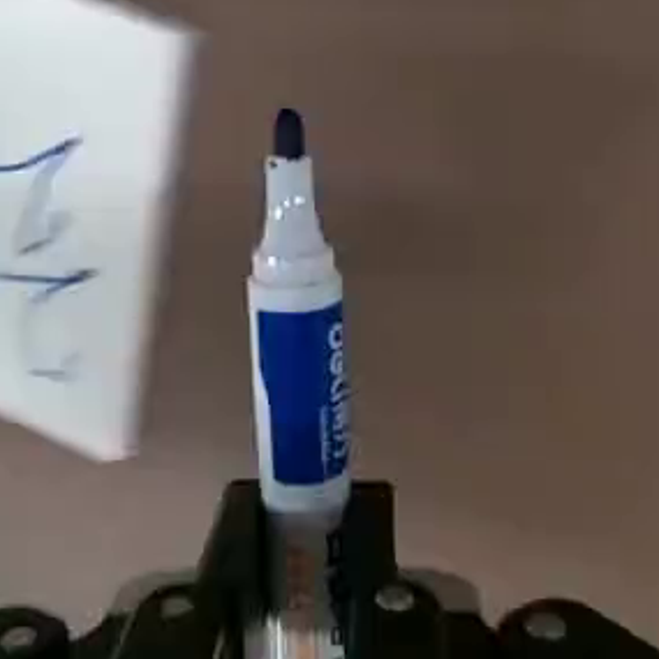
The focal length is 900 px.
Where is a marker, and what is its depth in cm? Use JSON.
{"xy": [301, 391], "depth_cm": 13.7}
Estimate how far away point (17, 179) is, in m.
0.361
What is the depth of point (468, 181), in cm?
29.6
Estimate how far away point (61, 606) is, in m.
0.473
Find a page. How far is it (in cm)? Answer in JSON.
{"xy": [28, 95], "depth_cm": 34.3}
